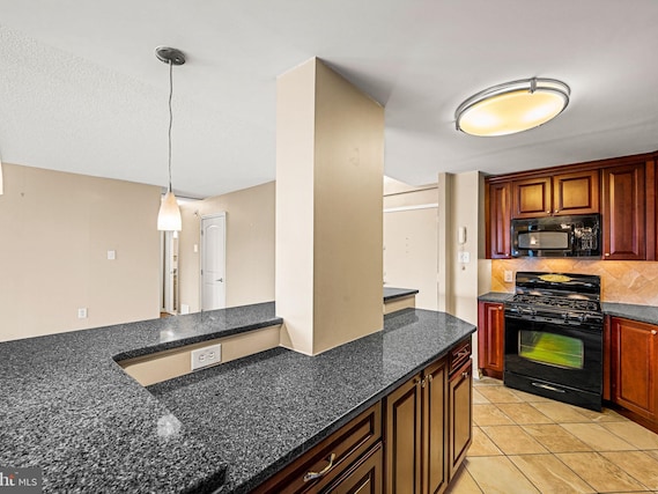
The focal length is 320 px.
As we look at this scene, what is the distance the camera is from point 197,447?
654mm

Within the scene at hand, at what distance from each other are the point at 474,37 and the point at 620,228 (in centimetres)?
260

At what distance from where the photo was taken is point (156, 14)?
3.97 ft

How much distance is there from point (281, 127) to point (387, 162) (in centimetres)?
169

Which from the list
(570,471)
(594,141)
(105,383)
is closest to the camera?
(105,383)

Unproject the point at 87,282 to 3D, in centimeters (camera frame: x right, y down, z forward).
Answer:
(-317, 47, 421)

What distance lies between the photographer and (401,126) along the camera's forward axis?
7.52ft

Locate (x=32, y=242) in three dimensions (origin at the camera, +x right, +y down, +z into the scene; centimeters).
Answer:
(-351, -6, 381)

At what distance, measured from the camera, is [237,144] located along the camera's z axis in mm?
2936

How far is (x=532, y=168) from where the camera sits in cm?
324

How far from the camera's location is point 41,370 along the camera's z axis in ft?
3.30

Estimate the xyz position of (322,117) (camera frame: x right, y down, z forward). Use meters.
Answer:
(-0.03, -0.62, 1.52)

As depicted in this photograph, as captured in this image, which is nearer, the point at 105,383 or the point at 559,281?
the point at 105,383

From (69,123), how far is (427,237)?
366 cm

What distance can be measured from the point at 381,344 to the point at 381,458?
0.56 meters

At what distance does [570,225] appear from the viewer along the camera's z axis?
3.02m

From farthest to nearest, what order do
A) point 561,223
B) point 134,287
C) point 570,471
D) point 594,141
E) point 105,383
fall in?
point 134,287 → point 561,223 → point 594,141 → point 570,471 → point 105,383

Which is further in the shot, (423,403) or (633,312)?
(633,312)

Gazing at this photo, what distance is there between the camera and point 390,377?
1.23 m

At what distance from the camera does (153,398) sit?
84 centimetres

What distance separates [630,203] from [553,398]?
6.23 feet

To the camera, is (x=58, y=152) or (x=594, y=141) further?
(x=58, y=152)

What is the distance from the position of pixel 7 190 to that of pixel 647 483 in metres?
6.23
